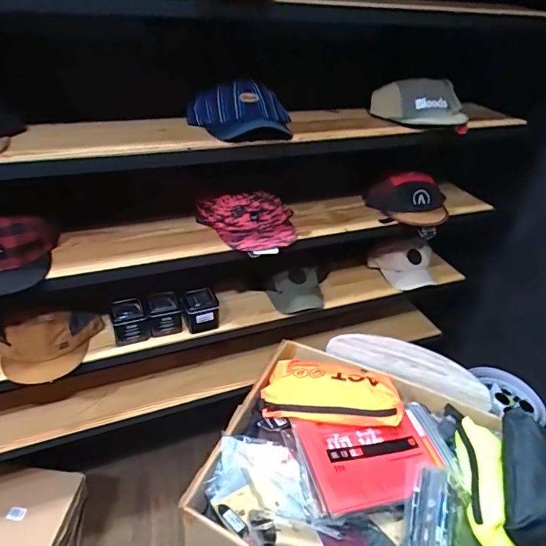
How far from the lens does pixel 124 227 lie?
1.01 m

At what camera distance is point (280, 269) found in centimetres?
123.7

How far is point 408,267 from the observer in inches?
50.81

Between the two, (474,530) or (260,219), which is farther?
(260,219)

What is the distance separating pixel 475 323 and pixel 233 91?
110.4 cm

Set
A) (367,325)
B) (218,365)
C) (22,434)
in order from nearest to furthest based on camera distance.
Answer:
(22,434) → (218,365) → (367,325)

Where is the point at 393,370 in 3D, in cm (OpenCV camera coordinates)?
(30.8, 24.9, 111.6)

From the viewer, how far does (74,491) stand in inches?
53.34

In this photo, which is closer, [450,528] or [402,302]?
[450,528]

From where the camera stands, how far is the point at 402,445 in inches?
35.46

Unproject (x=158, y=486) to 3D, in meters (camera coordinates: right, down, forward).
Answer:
(-0.443, 0.827, 1.686)

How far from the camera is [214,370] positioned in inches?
51.61

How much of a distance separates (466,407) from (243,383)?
58.8 centimetres

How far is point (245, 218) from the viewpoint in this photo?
98.1 cm

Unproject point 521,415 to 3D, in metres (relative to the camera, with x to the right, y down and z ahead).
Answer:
(0.530, 0.304, 0.929)

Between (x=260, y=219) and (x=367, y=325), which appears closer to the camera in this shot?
(x=260, y=219)

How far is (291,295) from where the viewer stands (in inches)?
45.71

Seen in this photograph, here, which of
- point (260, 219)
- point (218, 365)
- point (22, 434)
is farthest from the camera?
point (218, 365)

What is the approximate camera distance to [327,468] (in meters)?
0.82

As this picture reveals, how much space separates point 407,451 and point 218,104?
775mm

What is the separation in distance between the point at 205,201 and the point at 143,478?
1.27 meters

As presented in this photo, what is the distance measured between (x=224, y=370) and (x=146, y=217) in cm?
54.2

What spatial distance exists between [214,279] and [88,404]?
48.8 cm
